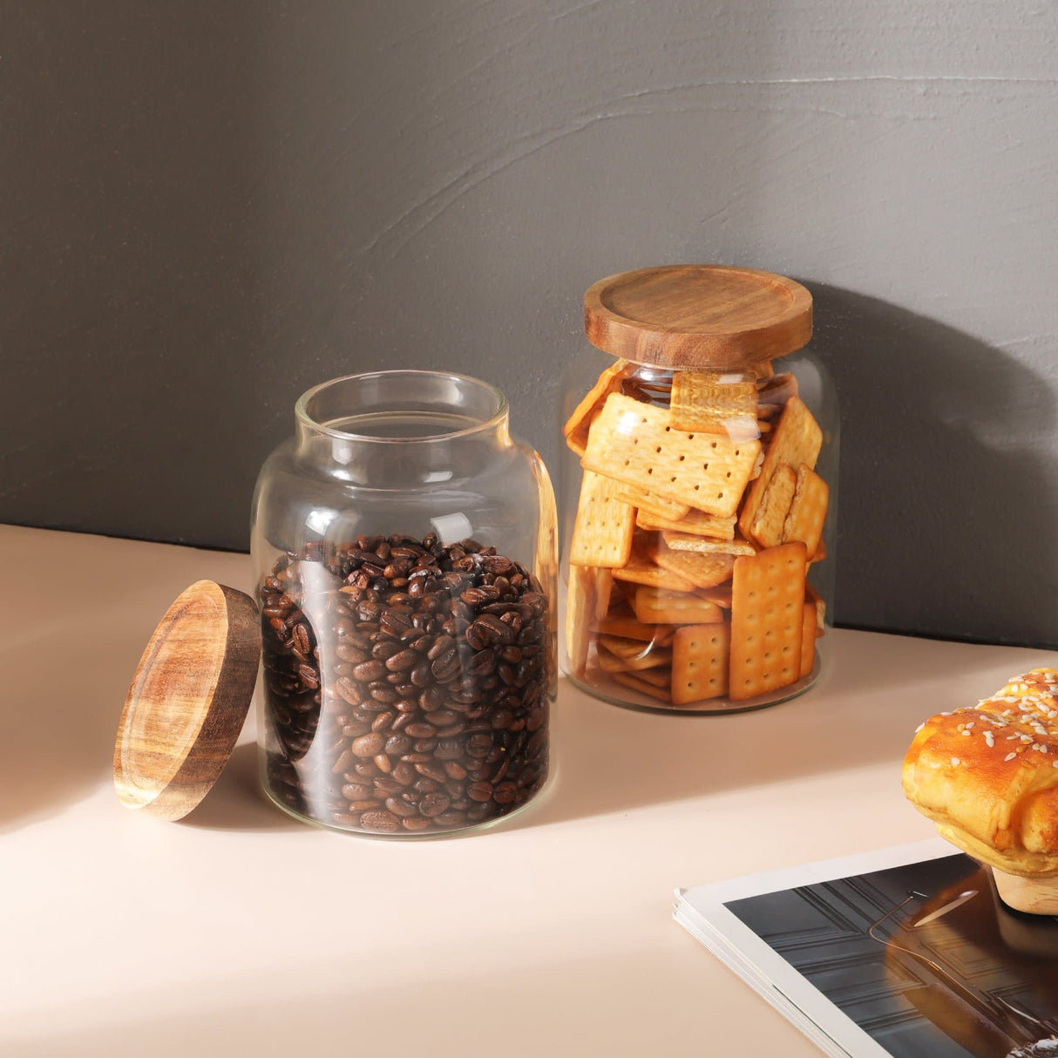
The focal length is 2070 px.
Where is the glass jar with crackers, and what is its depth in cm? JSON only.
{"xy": [698, 493], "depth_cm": 77.0}
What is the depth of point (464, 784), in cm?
72.1
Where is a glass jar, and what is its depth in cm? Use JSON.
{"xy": [404, 608], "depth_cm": 70.3}
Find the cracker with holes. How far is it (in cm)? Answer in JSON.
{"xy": [668, 457], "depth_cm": 77.5}
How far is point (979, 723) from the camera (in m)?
0.679
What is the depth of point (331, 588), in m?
0.716
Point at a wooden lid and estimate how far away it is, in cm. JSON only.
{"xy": [186, 701], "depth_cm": 72.1}
